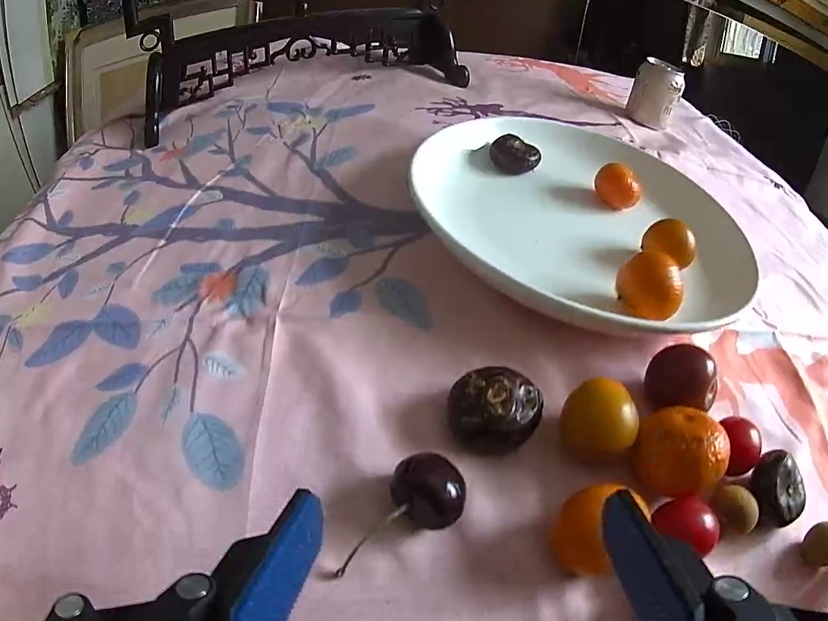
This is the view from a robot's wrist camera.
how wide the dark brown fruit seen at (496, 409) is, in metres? Just about 0.041 metres.
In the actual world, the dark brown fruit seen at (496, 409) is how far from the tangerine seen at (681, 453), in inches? Best guess: 3.2 inches.
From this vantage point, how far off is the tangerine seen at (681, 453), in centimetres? Around 17.6 centimetres.
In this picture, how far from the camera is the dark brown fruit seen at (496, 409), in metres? About 0.194 metres from the camera.
